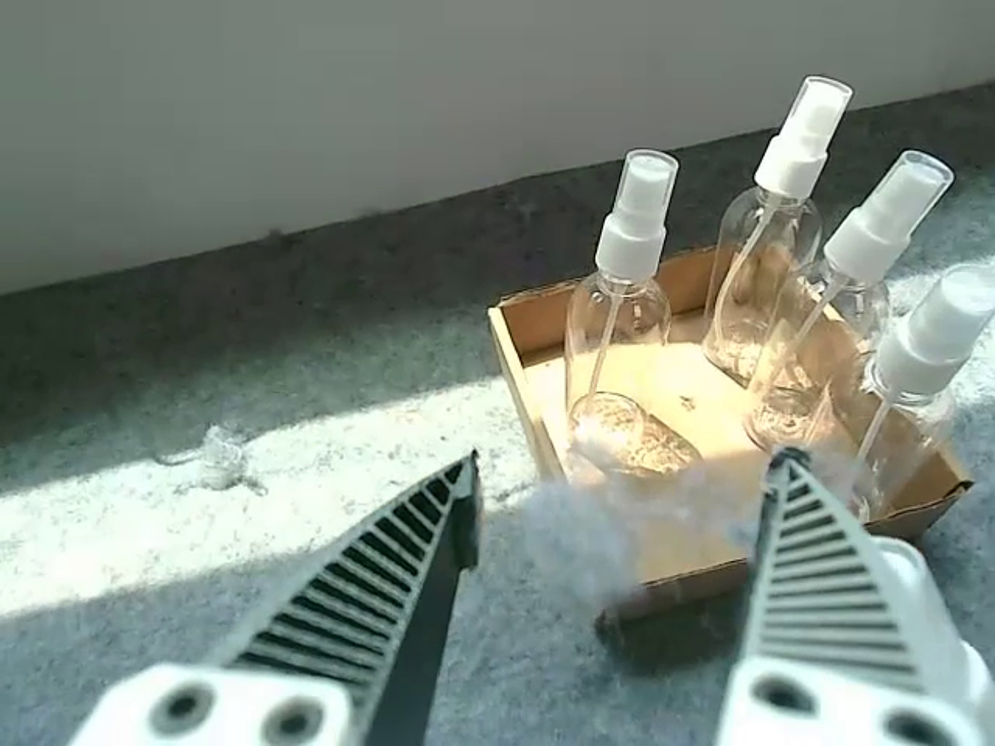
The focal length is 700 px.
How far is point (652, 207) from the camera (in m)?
0.234
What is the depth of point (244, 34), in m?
0.352
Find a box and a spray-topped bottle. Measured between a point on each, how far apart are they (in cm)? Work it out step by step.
Box: pixel (664, 552), depth ≈ 29.5 cm
Spray-topped bottle: pixel (882, 415), depth ≈ 23.7 cm
Offset in the image plane ≈ 8.5 cm
Depth offset = 29.5 − 23.7 = 5.8 cm
Distance = √(offset in the image plane² + depth offset²) = √(8.5² + 5.8²) = 10.3 cm
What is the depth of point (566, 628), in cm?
28.4
